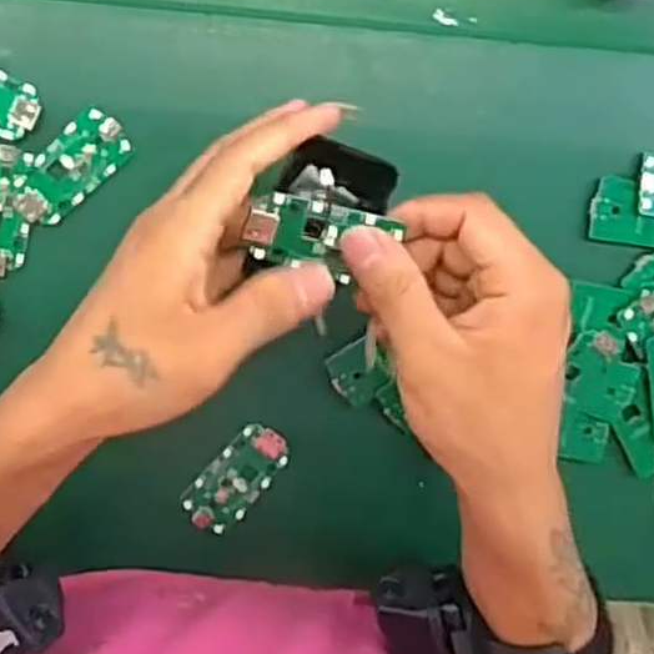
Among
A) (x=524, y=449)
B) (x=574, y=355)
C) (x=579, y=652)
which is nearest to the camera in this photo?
(x=524, y=449)

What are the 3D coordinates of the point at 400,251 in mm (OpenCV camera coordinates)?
(28, -30, 342)

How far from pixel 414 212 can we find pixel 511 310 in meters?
0.053

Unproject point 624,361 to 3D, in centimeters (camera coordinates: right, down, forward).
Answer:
(15.4, 1.7, 47.5)

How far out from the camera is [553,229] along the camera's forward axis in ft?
1.512

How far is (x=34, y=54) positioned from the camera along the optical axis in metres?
0.404

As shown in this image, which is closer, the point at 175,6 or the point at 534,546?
the point at 534,546

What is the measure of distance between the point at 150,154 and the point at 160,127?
0.046 ft

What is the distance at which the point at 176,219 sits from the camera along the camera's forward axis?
31.2 cm

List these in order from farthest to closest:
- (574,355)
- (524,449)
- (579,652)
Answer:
(574,355)
(579,652)
(524,449)

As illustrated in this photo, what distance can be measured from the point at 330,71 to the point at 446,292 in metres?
0.129

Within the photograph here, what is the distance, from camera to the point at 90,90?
41.1 centimetres

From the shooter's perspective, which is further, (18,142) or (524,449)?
(18,142)

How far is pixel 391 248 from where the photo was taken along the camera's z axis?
340 millimetres

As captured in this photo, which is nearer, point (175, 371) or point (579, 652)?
point (175, 371)

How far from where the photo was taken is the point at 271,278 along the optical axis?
325mm

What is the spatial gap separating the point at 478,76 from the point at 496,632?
10.32 inches

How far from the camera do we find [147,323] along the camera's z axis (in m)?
0.313

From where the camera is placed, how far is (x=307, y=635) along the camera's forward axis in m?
0.411

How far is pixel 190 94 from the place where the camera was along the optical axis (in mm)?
418

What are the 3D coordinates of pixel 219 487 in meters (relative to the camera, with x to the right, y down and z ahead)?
(-0.058, 0.084, 0.464)

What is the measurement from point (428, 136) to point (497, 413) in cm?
16.3
